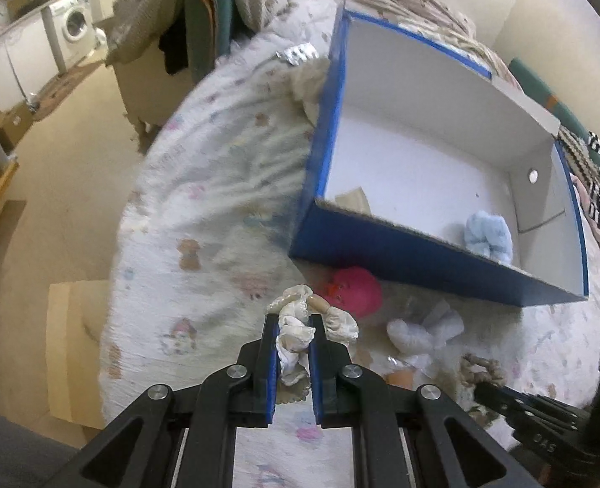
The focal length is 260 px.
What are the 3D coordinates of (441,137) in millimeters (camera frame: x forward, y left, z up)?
(309, -203, 154)

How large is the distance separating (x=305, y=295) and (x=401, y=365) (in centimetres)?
13.7

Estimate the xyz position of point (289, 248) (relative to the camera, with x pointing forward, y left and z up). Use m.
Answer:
(0.228, 0.009, -0.004)

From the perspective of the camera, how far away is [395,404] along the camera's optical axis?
65 mm

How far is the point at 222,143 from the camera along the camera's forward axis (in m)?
0.270

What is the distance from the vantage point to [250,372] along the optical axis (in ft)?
0.255

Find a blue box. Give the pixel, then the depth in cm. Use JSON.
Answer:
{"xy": [421, 257], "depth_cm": 15.1}

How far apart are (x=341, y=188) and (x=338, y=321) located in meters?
0.165

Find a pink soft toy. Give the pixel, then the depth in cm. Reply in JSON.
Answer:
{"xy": [356, 288], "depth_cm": 18.9}

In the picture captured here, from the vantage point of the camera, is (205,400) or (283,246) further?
(283,246)

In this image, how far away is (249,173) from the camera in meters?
0.265

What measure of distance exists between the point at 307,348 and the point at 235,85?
373mm

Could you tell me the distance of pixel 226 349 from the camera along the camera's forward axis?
182 millimetres

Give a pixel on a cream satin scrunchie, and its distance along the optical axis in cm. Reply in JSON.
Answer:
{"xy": [296, 337], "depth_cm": 10.3}

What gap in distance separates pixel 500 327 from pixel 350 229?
0.264 meters

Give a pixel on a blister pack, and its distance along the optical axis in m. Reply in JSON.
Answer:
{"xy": [298, 53], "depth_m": 0.427}

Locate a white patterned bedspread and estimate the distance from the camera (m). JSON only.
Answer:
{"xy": [195, 261], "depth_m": 0.207}

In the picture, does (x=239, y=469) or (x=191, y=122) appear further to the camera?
(x=191, y=122)

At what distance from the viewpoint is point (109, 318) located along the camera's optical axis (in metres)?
0.167

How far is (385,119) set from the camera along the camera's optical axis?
30.3 centimetres

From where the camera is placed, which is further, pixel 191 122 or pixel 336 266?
pixel 191 122

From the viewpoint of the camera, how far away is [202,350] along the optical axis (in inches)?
6.99
